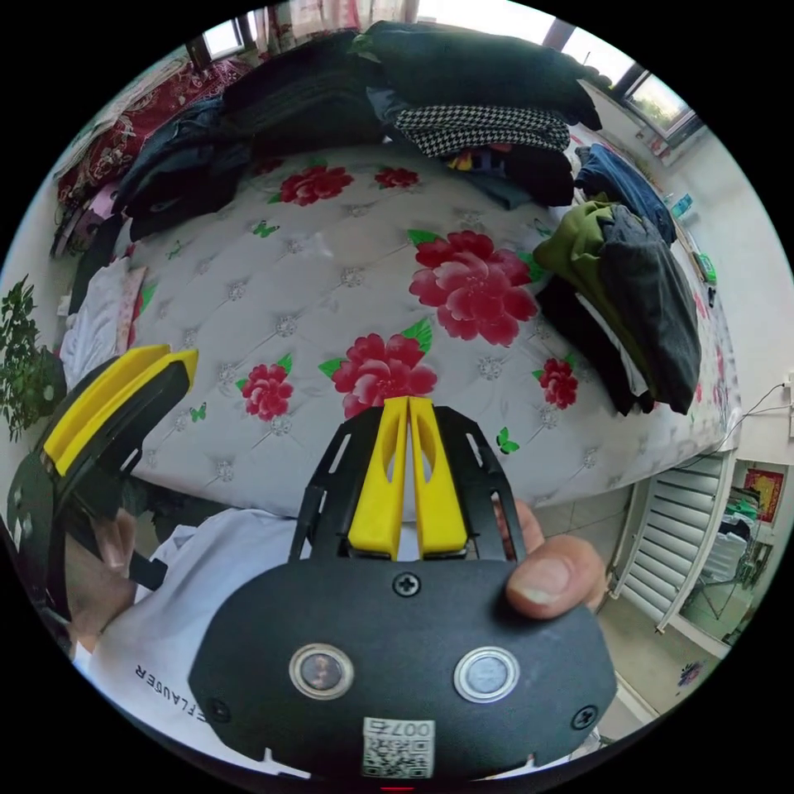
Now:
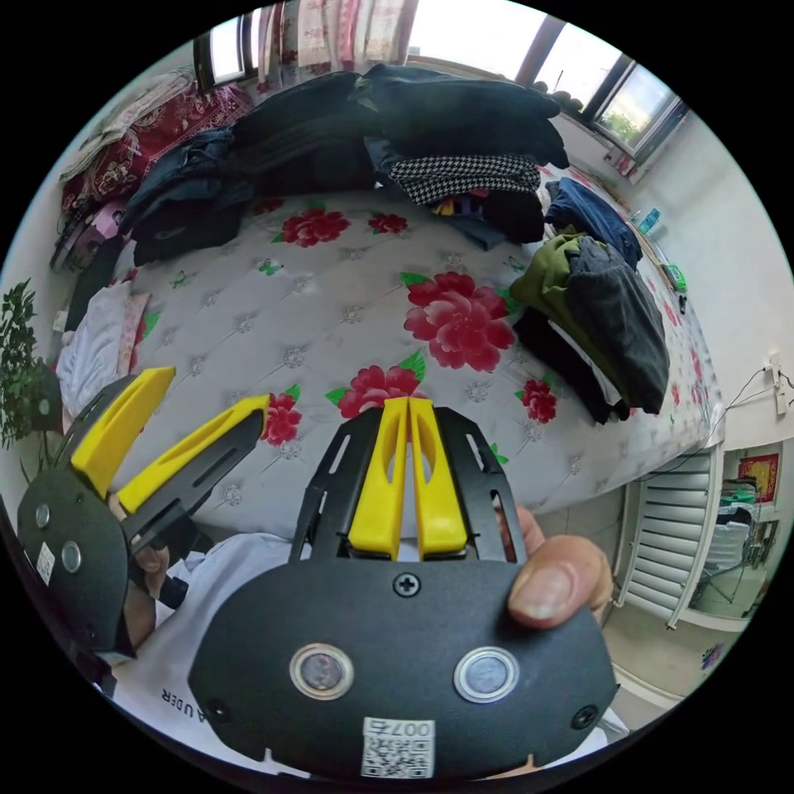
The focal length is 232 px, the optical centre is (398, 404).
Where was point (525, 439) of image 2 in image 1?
[539, 425]
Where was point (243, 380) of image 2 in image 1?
[234, 350]
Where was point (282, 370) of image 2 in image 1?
[274, 340]
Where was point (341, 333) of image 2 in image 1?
[339, 298]
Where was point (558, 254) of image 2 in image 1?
[590, 220]
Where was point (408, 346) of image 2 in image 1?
[413, 312]
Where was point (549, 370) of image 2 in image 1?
[573, 349]
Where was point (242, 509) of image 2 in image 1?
[234, 485]
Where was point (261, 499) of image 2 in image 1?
[253, 476]
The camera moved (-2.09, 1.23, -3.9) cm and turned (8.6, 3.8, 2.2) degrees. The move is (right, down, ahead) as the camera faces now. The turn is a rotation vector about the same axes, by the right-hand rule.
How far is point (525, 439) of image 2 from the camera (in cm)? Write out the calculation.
In image 1: (539, 425)
Lens distortion: too large to triangulate
Estimated depth ≈ 36.7 cm
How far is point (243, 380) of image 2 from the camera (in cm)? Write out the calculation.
In image 1: (234, 350)
Lens distortion: too large to triangulate
Estimated depth ≈ 33.6 cm
